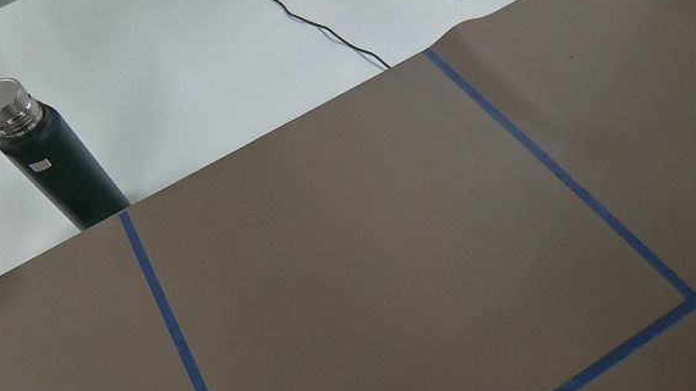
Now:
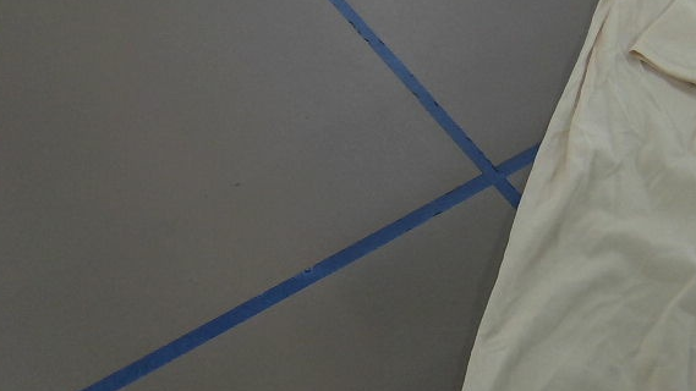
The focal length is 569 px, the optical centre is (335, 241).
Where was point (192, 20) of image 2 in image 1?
[434, 180]
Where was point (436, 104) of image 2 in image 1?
[639, 243]
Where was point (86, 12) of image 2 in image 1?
[353, 178]
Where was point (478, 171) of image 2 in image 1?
[684, 298]
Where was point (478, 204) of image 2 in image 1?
[688, 325]
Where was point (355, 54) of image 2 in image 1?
[567, 203]
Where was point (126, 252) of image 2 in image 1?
[432, 370]
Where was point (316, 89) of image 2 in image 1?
[543, 234]
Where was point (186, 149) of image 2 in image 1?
[456, 288]
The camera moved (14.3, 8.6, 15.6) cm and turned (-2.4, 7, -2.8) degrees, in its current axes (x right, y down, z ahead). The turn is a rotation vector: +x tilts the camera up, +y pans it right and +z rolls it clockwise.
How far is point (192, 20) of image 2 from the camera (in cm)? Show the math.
Same point in image 1: (434, 180)
Lens distortion: small
Without the rotation = (434, 180) rotated by (2.4, -7, 2.8) degrees = (367, 160)
Parallax in x = 367 - 192 = 175 px
Pixels from centre = 367 - 335 = 32 px
Depth = (focal length * move right - pixels from centre * move ahead) / parallax = (569 * 14.3 - 32 * 15.6) / 175 = (8136.7 - 499.2) / 175 = 7637.5 / 175 = 43.6 cm
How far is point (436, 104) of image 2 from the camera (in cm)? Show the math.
Same point in image 1: (639, 243)
Lens distortion: small
Without the rotation = (639, 243) rotated by (2.4, -7, 2.8) degrees = (555, 232)
Parallax in y = 232 - 104 = 128 px
Pixels from centre = 232 - 241 = -9 px
Depth = (focal length * move down - pixels from centre * move ahead) / parallax = (569 * 8.6 - (-9) * 15.6) / 128 = (4893.4 - (-140.4)) / 128 = 5033.8 / 128 = 39.3 cm
